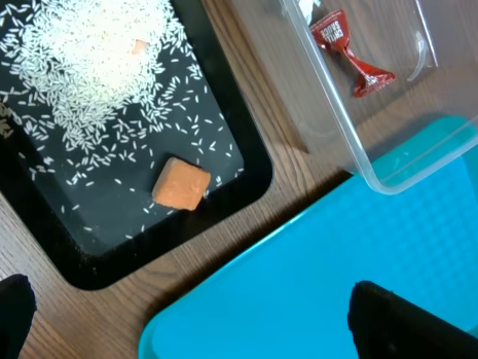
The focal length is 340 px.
Prompt: To centre the red wrapper, which direction would be counterproductive to pan, right or left?
Response: left

Prompt: To widen the gap between the red wrapper and the orange cube at (183, 182), which way in the picture should the red wrapper be slid, right or left?
Response: right

